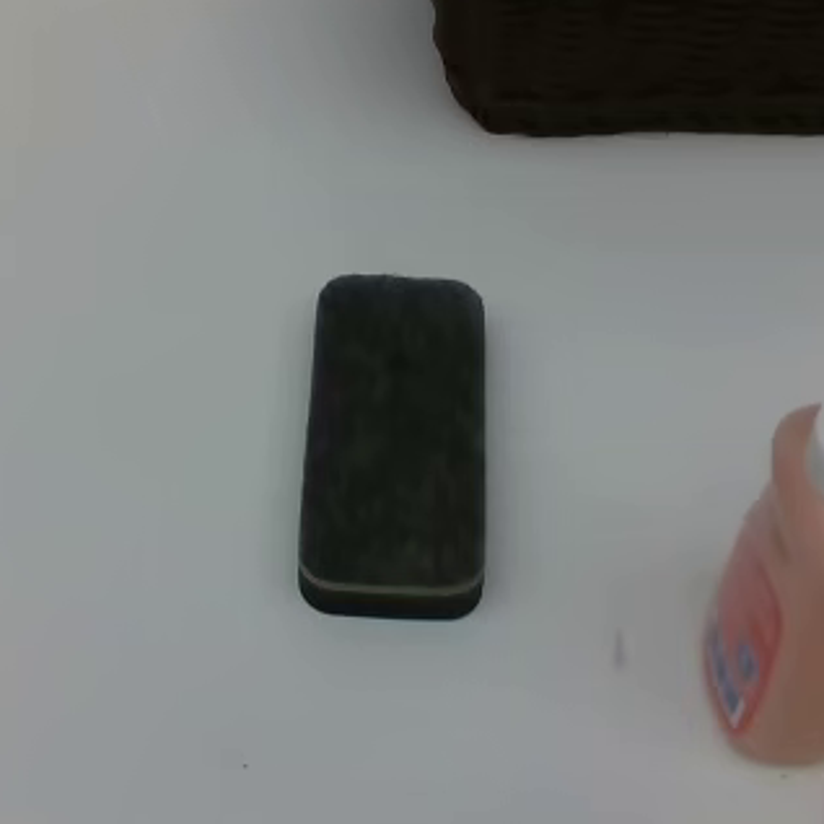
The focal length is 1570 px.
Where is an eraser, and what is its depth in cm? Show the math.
Position in the image: (397, 444)
Opposite edges: (307, 446), (485, 446)
Size in the image = 485 - 307 = 178 px
Physical size: about 4.3 cm
Depth = focal length * physical size / size in the image = 1570 * 4.3 / 178 = 37.9 cm
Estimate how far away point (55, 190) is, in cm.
45.2
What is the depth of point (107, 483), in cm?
39.0
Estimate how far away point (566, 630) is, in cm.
36.1
